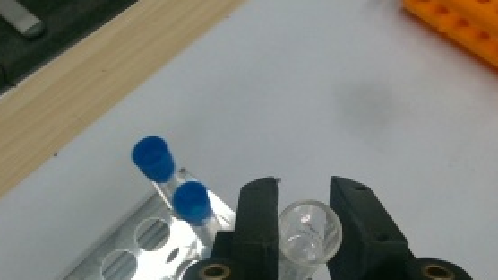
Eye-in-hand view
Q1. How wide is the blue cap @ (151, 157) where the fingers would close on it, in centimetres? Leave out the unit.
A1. 1.9

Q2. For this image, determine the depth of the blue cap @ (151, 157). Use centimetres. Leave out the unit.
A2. 16.9

